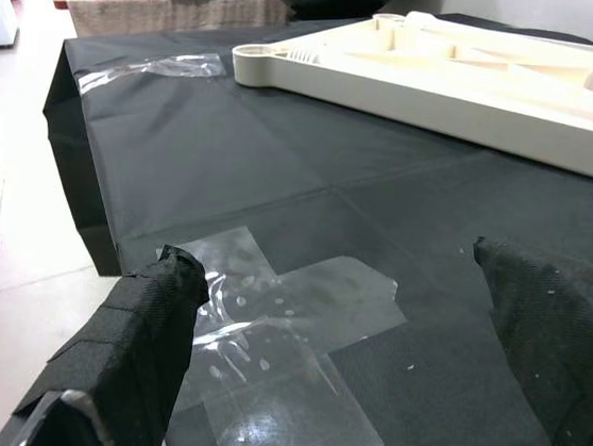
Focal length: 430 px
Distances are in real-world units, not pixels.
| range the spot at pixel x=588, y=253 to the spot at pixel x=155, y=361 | 10.5 inches |
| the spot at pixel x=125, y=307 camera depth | 2.9 inches |
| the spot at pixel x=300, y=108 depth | 17.8 inches |
